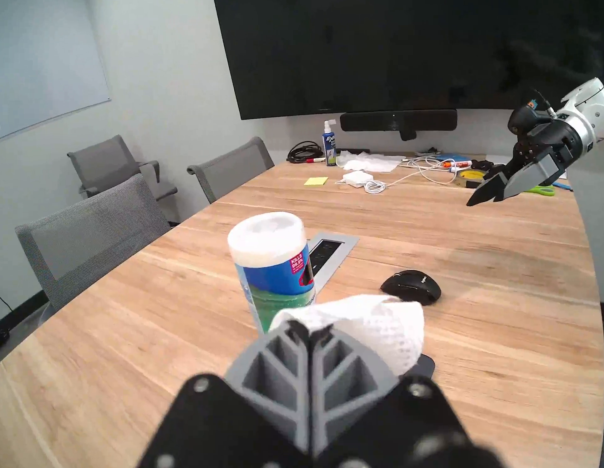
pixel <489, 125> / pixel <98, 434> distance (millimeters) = 1462
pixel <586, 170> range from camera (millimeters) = 977
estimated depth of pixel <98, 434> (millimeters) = 393
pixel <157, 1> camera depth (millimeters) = 1615
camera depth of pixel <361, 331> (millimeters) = 126
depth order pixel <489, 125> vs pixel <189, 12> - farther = pixel <189, 12>
